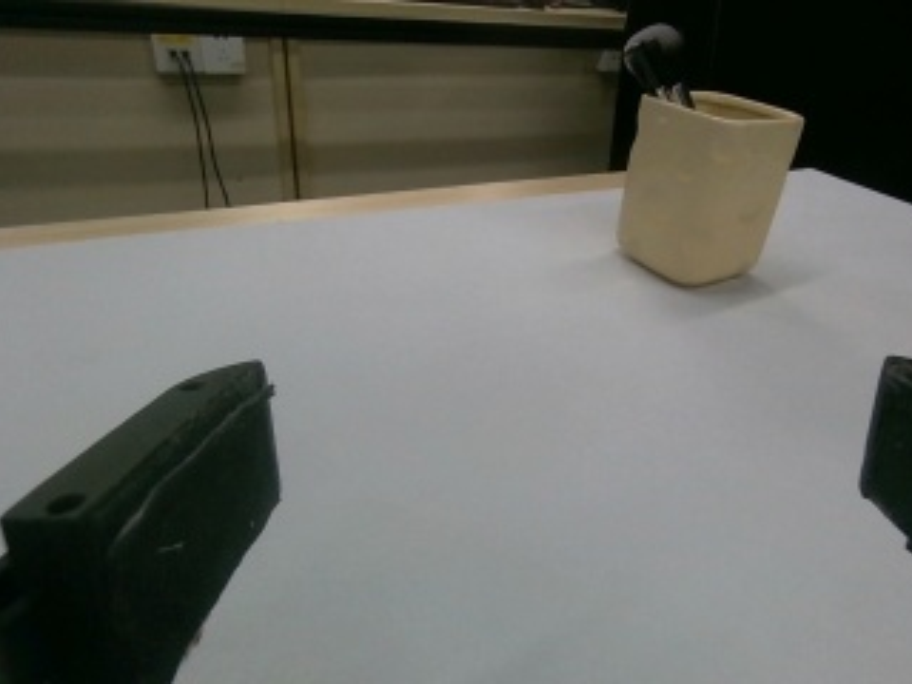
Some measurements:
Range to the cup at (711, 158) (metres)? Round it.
roughly 0.36 metres
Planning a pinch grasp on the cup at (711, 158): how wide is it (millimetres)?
roughly 98 millimetres
